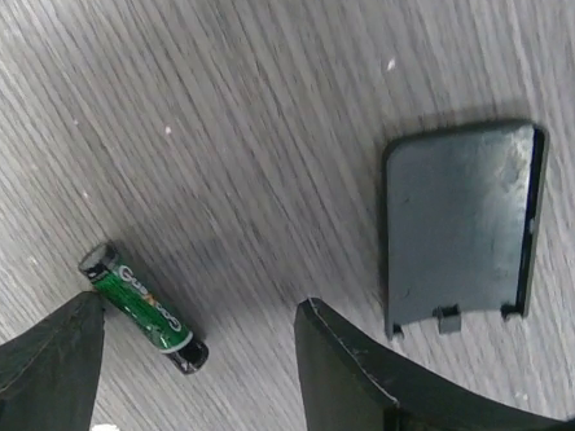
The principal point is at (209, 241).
Q: Give three numbers, x, y, z, in cm: the position of the green battery relative to the camera, with axes x forward, y left, z up.
A: (14.6, 1.7, -1.7)
